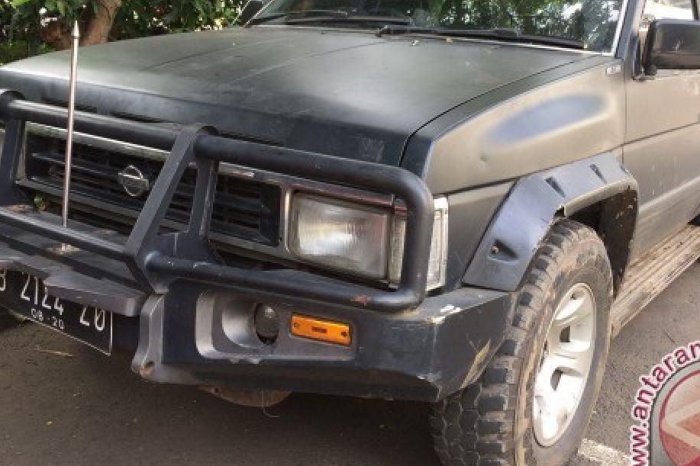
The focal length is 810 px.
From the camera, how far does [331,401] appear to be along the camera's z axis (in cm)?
325

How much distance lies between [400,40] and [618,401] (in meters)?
1.73

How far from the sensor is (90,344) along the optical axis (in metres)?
2.41

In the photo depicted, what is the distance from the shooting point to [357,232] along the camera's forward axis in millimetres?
2120

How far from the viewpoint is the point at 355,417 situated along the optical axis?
3.15 meters

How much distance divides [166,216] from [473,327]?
3.22 ft

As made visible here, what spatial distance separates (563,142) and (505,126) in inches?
13.6

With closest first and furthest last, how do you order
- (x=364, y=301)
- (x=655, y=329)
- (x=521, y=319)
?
1. (x=364, y=301)
2. (x=521, y=319)
3. (x=655, y=329)

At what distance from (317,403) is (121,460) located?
0.78 m

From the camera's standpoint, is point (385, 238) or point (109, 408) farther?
point (109, 408)

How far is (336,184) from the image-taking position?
2.09 metres

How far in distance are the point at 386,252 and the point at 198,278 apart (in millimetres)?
498

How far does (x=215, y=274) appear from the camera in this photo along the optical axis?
2.11 metres

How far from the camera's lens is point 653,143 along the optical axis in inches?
131

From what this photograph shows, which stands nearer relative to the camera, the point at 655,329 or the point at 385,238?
the point at 385,238

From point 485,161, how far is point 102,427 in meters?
1.75

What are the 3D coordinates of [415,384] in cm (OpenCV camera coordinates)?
(17, 38, 206)

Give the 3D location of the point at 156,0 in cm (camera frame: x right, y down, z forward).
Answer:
(-183, -221, 763)

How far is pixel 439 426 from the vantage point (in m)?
2.45

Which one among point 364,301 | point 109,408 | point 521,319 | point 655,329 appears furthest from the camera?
point 655,329

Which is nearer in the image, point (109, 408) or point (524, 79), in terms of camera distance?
point (524, 79)

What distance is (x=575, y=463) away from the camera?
2.92m

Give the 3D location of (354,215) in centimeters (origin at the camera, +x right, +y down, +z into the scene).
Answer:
(1, -5, 211)
